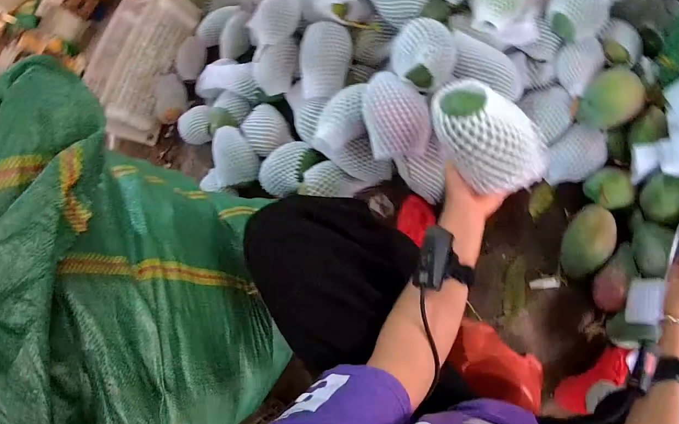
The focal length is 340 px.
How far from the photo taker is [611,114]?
481 mm

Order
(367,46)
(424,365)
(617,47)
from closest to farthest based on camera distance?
(424,365) → (617,47) → (367,46)

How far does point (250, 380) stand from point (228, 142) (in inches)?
23.58

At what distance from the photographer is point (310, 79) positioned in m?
0.732

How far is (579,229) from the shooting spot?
0.533 m

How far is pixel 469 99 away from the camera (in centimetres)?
34.1

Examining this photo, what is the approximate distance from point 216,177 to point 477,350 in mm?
752

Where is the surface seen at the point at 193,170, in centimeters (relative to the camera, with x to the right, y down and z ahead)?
(-50.0, -13.8, 105.7)

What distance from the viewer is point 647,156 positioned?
0.425 metres

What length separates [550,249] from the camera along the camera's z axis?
625 millimetres

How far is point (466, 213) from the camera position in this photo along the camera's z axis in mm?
409

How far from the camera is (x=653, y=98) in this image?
42.5 cm

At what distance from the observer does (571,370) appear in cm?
56.4

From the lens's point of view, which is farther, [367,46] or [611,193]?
[367,46]

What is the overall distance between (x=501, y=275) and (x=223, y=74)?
2.976 ft

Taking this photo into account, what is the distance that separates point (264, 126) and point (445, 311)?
677 mm

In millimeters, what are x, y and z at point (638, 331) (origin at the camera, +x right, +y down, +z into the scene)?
(586, 250, 445)

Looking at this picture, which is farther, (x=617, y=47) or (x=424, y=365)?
(x=617, y=47)

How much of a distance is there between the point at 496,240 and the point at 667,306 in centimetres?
40.5

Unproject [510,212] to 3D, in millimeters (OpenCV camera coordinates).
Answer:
(371, 1, 669)

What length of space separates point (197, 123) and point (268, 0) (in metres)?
0.418

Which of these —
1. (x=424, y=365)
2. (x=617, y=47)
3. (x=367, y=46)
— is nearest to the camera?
(x=424, y=365)
